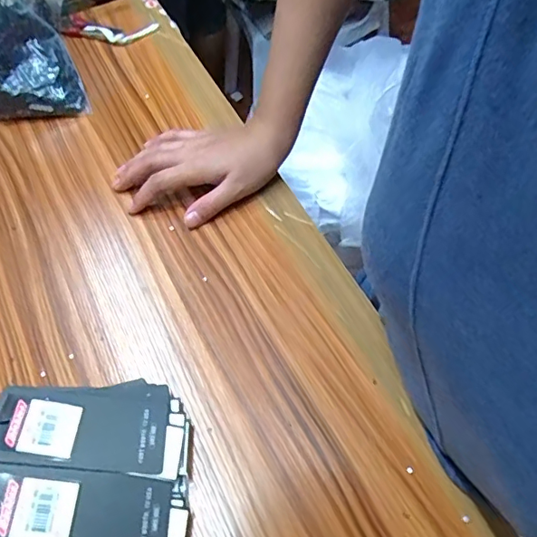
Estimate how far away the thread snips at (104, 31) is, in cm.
60.2
